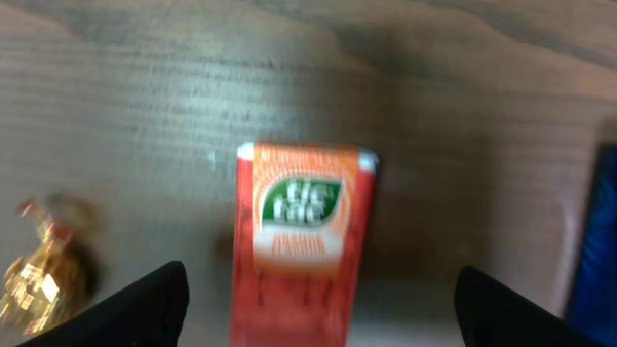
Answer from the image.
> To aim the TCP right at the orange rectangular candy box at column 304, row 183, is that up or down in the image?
up
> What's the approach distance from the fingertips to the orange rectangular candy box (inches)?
0.4 inches
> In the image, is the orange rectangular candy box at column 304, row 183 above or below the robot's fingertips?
above
